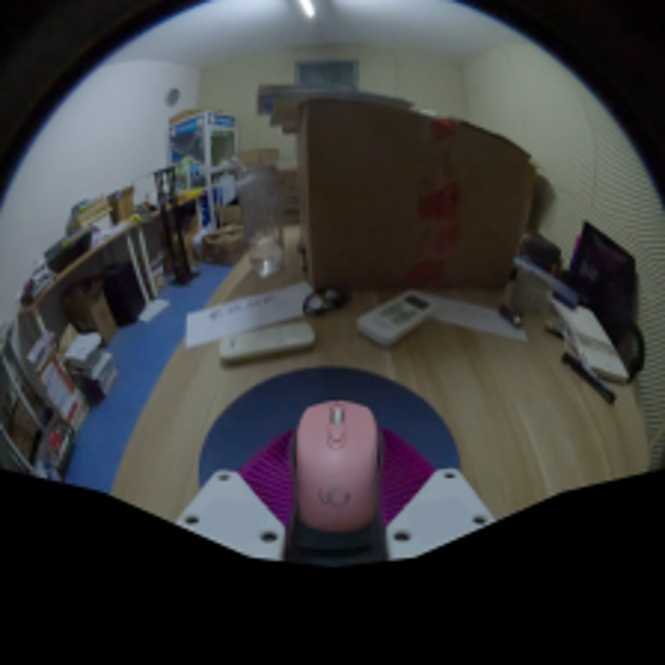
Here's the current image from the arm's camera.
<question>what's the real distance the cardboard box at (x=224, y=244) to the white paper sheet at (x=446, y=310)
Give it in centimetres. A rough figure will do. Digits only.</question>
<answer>239</answer>
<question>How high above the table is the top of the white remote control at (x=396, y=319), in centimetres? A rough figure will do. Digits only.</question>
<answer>2</answer>
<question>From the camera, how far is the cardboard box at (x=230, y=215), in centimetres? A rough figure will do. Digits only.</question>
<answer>263</answer>
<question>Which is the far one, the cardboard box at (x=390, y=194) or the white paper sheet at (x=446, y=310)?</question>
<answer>white paper sheet</answer>
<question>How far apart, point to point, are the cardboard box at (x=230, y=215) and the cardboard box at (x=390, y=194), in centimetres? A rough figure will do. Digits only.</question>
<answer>286</answer>
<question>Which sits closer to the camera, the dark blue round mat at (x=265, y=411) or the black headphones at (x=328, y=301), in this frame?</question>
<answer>dark blue round mat</answer>
